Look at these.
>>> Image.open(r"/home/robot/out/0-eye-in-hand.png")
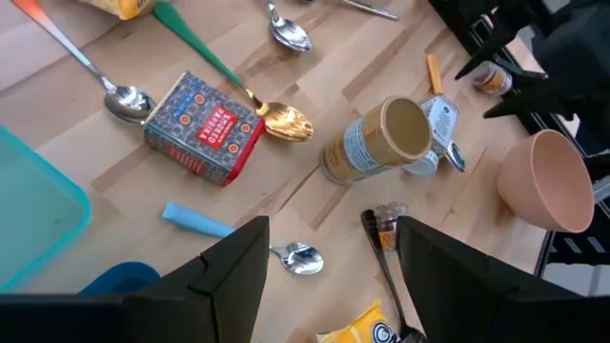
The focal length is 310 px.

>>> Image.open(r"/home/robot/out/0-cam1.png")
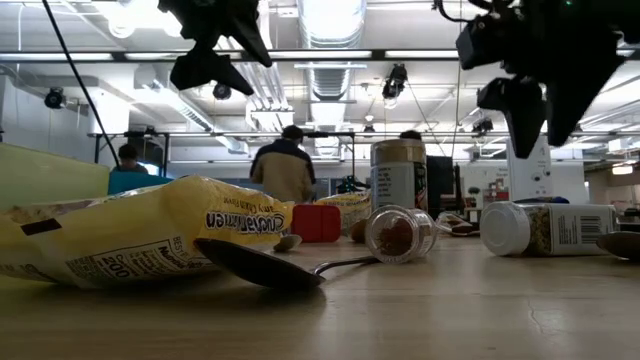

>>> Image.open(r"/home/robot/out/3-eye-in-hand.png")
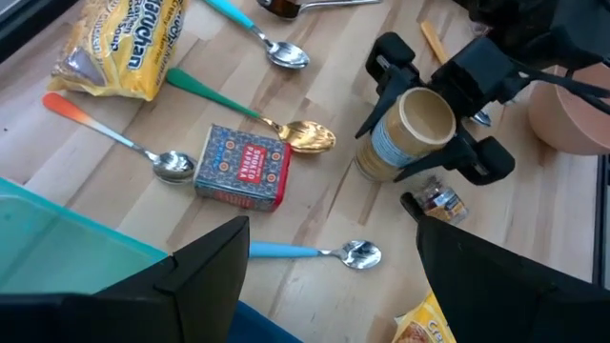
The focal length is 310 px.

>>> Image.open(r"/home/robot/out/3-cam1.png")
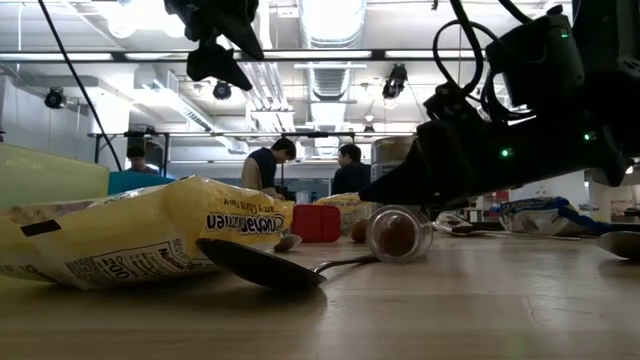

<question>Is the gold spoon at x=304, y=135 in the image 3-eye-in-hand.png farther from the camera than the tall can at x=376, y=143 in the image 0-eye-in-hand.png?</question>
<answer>yes</answer>
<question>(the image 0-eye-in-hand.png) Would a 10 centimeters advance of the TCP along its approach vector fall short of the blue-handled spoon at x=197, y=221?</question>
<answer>yes</answer>
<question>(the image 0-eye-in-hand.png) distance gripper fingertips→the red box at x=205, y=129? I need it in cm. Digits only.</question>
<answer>18.2</answer>
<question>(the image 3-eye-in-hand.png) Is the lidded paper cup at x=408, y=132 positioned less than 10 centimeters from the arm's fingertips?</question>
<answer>no</answer>
